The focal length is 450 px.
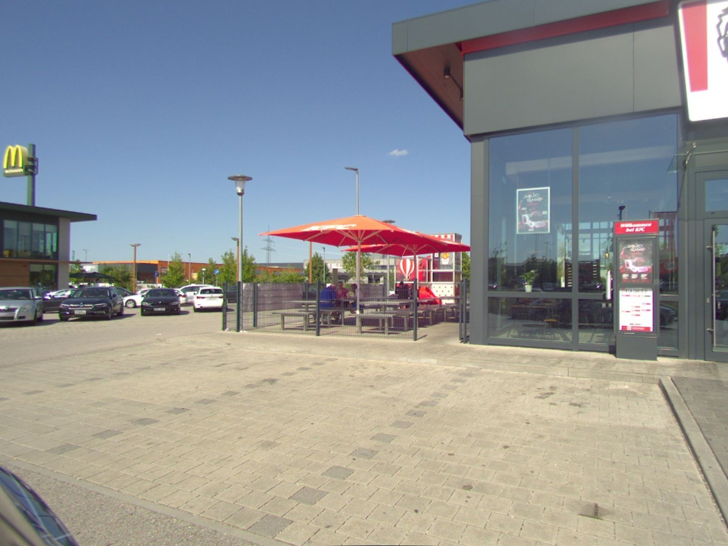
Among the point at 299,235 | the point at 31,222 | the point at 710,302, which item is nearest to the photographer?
the point at 710,302

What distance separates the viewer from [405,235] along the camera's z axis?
13.7 metres

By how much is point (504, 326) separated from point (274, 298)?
774 cm

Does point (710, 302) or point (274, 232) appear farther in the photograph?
point (274, 232)

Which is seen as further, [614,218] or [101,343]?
[101,343]

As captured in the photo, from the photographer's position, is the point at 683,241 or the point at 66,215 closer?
the point at 683,241

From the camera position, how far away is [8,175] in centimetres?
6477

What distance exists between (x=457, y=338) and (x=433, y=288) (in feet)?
42.3

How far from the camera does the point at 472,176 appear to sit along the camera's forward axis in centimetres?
892

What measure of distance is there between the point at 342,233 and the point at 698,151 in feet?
28.6

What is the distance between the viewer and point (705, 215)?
706 cm

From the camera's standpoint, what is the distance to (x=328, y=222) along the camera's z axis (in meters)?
12.4

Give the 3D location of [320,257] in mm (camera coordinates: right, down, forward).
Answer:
(-5887, -2109, 62783)

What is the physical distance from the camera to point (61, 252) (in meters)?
51.5

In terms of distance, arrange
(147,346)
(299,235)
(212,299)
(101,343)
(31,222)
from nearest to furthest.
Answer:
(147,346)
(101,343)
(299,235)
(212,299)
(31,222)

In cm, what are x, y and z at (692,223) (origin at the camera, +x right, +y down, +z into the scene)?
(537, -78, 715)

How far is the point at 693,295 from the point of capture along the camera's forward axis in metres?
7.14

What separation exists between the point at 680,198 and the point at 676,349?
2409 mm

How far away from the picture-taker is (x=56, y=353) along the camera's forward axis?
9.57m

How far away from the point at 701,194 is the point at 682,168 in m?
0.63

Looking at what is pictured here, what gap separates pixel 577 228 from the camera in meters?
8.00

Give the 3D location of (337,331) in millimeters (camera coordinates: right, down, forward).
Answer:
(-660, 1487, 11808)

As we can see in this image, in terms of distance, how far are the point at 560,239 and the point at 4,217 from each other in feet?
182
